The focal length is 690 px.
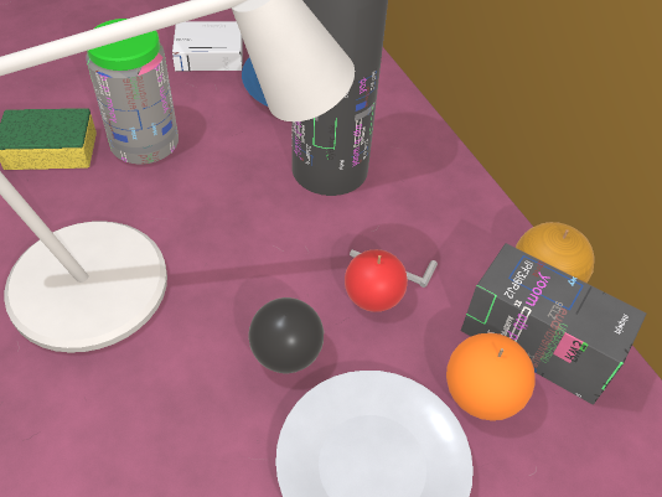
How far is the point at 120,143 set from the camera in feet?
2.49

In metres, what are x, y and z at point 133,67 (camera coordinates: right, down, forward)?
(-0.196, -0.179, 0.686)

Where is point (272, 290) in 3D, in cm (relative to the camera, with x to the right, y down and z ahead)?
(-5.8, 4.2, 68.6)

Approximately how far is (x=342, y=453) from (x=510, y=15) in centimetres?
82.3

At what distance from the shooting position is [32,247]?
26.95 inches

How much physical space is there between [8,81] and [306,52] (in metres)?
0.56

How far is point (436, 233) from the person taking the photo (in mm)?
742

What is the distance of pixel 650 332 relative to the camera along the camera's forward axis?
105.4cm

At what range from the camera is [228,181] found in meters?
0.78

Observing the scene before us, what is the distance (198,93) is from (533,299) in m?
0.50

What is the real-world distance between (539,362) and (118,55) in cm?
49.6

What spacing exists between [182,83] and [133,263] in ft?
1.00

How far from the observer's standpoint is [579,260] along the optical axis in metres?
0.65

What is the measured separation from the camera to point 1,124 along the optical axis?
0.77 m

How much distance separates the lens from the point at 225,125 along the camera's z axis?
835 mm

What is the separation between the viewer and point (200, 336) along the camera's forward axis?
650mm

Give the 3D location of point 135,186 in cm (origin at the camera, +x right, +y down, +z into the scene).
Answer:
(-21.6, -6.9, 76.6)

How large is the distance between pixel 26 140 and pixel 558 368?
59.2 centimetres
